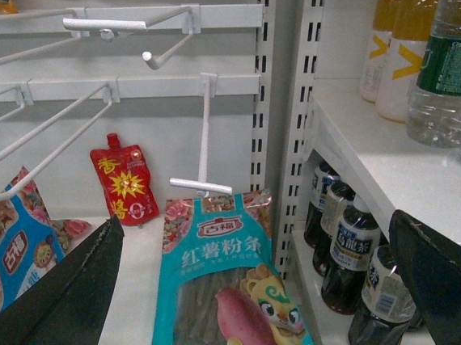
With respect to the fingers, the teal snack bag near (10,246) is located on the left.
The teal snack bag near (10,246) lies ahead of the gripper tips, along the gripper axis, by 16 cm.
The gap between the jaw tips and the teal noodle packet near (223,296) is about 35 cm.
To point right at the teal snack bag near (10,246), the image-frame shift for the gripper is down.
